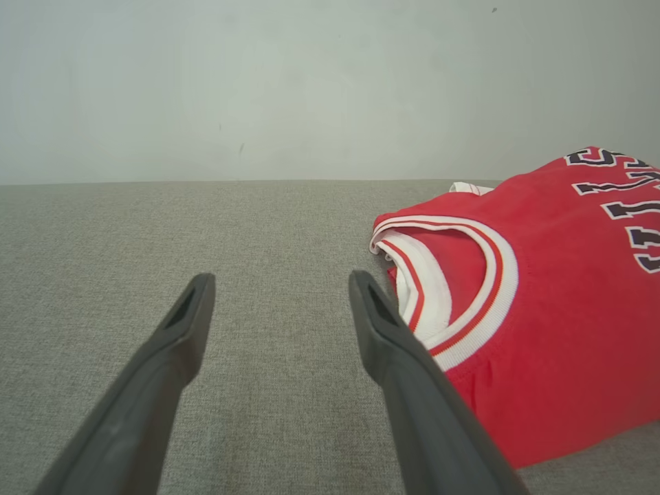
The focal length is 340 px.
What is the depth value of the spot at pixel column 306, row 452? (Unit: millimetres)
roughly 147 millimetres
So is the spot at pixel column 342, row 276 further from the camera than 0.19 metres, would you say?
yes
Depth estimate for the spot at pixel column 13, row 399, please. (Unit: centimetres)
roughly 14.0 centimetres
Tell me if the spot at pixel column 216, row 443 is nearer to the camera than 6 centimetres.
no
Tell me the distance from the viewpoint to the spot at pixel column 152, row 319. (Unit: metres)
roughly 0.198 metres
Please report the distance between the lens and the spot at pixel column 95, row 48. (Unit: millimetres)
roughly 470 millimetres
